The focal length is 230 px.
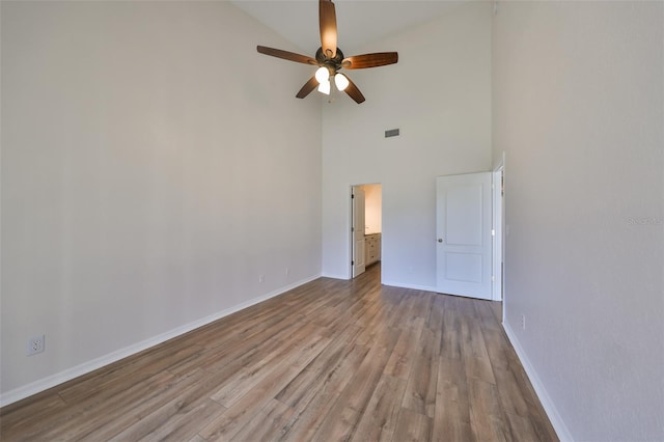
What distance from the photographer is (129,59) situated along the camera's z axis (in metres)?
2.30

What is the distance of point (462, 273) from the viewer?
392 centimetres

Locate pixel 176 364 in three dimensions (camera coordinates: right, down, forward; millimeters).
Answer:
(-1466, 1358, 2168)

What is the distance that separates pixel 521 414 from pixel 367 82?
5199 mm

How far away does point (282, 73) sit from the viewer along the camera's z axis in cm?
413

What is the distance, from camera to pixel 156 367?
2125 mm

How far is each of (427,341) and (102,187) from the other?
3634mm

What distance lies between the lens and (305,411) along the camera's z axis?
5.32 ft

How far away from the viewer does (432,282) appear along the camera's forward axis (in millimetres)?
4234

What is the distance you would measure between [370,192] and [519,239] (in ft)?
18.0

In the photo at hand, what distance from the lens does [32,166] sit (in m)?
1.79

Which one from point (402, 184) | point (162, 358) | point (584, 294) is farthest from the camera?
point (402, 184)

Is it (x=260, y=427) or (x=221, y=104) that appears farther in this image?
(x=221, y=104)

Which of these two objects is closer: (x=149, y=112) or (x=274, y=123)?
(x=149, y=112)

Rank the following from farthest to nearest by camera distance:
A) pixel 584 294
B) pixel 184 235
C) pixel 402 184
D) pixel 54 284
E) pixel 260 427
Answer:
pixel 402 184
pixel 184 235
pixel 54 284
pixel 260 427
pixel 584 294

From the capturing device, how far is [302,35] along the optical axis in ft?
13.6

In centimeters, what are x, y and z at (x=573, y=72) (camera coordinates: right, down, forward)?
(136, -84, 129)

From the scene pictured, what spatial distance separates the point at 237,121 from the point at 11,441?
351 centimetres

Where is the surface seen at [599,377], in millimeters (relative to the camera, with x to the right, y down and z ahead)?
(1262, 737, 1083)

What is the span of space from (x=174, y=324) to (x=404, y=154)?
14.6 feet

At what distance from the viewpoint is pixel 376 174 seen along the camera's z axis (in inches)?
185

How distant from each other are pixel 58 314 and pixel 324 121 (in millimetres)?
4934

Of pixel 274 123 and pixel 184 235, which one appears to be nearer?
pixel 184 235
